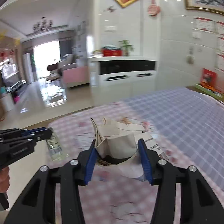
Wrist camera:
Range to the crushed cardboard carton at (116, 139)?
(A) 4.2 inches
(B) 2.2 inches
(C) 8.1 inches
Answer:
(A)
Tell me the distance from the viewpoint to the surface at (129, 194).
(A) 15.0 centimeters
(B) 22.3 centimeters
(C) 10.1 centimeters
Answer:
(A)
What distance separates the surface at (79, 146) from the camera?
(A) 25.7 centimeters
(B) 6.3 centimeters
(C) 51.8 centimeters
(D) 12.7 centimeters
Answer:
(A)
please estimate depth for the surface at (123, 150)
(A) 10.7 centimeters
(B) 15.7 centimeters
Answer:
(A)
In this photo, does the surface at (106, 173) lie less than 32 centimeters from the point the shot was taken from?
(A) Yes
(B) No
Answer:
(A)
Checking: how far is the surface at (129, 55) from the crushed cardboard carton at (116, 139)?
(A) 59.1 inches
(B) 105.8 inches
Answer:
(A)
